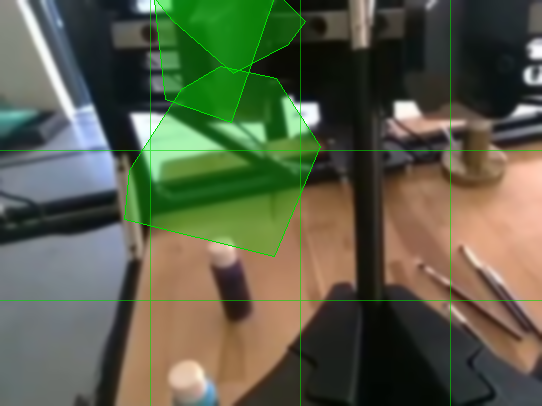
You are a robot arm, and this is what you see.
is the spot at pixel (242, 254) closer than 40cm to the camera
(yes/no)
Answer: No.
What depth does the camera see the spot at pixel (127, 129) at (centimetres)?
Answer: 74cm.
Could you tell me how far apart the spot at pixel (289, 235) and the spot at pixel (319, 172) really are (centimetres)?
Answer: 15cm.
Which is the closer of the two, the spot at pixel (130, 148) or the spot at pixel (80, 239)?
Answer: The spot at pixel (130, 148).
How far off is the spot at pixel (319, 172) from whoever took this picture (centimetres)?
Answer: 79cm.
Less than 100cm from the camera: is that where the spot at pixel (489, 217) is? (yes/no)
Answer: Yes.
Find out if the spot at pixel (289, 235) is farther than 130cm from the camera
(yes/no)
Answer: No.
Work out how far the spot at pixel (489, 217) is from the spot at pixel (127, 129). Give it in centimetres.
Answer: 52cm.
